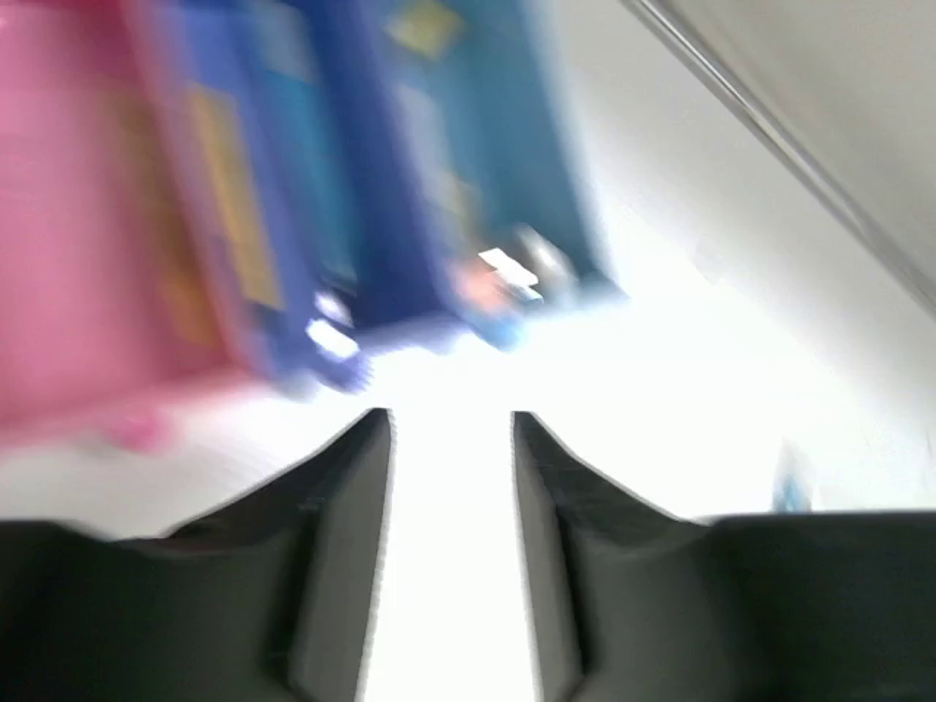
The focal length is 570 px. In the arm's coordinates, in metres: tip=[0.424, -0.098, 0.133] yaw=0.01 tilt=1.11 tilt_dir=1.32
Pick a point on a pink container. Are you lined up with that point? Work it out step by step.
Pink container: at (111, 328)
Going straight down, the gripper lands at: (335, 433)
Offset right in the picture ≈ -0.089 m
Offset up in the picture ≈ 0.039 m
Picture right, in the arm's axes = (cos(yaw), sin(yaw)) = (cos(0.01), sin(0.01)) = (1.000, 0.010)
Picture up, in the arm's axes = (-sin(yaw), cos(yaw)) = (-0.010, 1.000)
Move = offset right * picture right + offset up * picture up = -0.089 * (1.000, 0.010) + 0.039 * (-0.010, 1.000) = (-0.089, 0.038) m
Target = tip + move = (0.424, -0.098) + (-0.089, 0.038) = (0.335, -0.060) m
Length of the move = sqrt((-0.089)^2 + 0.038^2) = 0.097 m
Lined up (within 0.02 m)? 0.097 >= 0.02, so no
